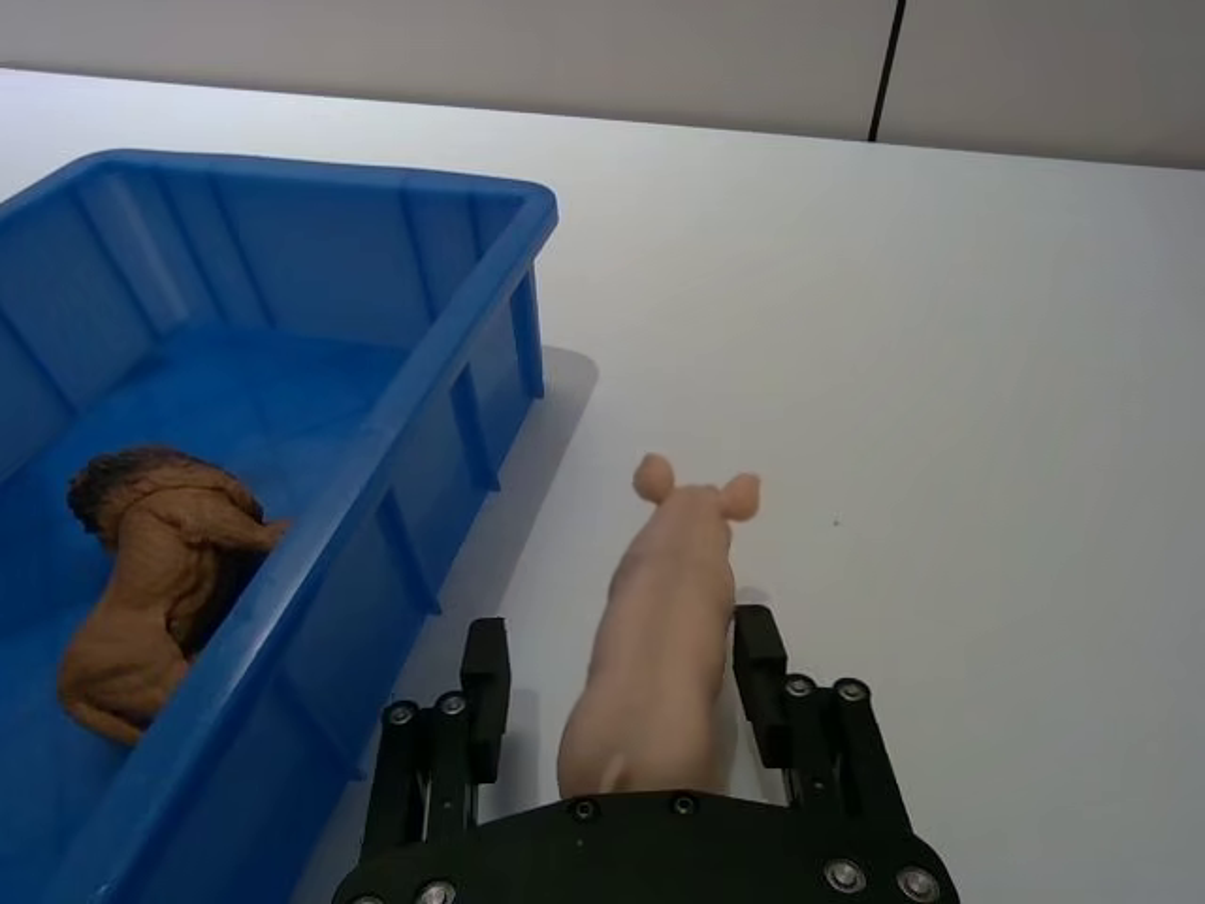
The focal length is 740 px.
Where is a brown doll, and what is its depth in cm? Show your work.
Position in the image: (160, 567)
Opposite edges: (57, 683), (208, 462)
Span in the image = √((208 − 57)² + (683 − 462)²) = 268 px
True span ≈ 6.3 cm
Depth = focal length × true span / span in the image = 740 × 6.3 / 268 = 17.4 cm
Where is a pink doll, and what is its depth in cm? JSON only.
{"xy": [663, 611], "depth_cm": 15.0}
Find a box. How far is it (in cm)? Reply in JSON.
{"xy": [341, 179], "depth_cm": 24.6}
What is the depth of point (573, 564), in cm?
21.6
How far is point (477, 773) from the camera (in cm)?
13.9
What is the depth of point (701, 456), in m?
0.246
